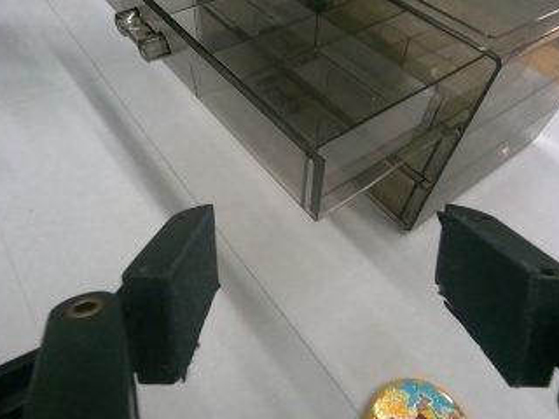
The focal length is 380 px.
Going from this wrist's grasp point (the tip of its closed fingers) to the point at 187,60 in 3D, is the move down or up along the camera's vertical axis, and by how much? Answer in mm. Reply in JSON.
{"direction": "up", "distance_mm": 66}

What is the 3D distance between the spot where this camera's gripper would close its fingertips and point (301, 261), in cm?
8.2

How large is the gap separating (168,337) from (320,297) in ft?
0.392

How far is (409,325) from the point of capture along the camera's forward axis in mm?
174

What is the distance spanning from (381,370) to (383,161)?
0.091 metres

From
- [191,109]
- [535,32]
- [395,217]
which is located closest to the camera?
[535,32]

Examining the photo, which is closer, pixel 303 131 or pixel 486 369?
pixel 486 369

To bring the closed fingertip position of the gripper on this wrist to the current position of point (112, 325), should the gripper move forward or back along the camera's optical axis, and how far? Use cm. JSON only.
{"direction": "back", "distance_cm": 5.1}

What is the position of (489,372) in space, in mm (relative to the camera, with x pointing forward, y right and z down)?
(162, 92, 72)

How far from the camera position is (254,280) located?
185 mm

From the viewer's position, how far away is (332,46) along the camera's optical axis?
0.187m

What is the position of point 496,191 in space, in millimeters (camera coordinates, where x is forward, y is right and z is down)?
(226, 133, -11)

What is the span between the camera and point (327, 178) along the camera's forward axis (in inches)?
4.41

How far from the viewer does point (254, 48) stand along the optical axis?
9.53 inches

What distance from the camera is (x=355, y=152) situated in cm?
11.6

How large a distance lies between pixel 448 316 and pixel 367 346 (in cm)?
4.3

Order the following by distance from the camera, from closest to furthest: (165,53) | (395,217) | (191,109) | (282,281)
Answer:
1. (165,53)
2. (282,281)
3. (395,217)
4. (191,109)

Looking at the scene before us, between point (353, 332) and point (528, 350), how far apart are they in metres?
0.107

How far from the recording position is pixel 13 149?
0.235m

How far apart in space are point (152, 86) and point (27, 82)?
0.088 meters

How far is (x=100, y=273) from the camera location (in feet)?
0.610

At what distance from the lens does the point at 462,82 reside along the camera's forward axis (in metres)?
0.134

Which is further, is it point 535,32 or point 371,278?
point 371,278

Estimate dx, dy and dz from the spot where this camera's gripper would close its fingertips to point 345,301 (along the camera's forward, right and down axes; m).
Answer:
(0.068, 0.019, 0.035)

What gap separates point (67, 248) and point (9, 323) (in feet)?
0.133

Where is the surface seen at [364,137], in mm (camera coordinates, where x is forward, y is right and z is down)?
(115, 26, -22)
